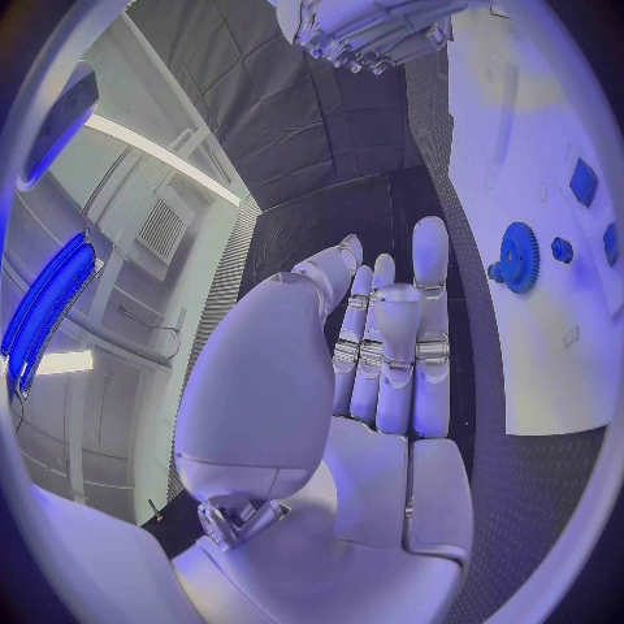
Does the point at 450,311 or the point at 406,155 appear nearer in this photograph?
the point at 450,311

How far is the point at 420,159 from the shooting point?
2.701 ft

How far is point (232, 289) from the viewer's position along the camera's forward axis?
1158 millimetres

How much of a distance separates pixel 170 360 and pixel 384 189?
1.935 metres

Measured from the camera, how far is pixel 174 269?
1.546 metres

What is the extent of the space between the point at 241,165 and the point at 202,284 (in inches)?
33.93

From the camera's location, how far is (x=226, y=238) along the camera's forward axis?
145.7 centimetres

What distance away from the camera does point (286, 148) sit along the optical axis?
3.181 feet

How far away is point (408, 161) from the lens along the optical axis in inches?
34.11

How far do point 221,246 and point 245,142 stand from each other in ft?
2.541

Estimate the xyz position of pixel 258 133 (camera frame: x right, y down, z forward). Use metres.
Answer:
(-0.373, -0.956, 0.893)

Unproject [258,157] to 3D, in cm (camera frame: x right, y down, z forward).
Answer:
(-40.3, -89.0, 103.0)

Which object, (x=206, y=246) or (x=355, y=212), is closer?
(x=355, y=212)

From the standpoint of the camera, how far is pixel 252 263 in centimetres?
115.9

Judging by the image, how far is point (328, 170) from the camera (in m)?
1.054

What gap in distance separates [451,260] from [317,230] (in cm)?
73.3

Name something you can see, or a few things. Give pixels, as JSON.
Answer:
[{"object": "board", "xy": [545, 364]}, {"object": "gear", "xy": [518, 254]}]

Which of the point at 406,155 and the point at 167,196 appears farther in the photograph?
the point at 167,196
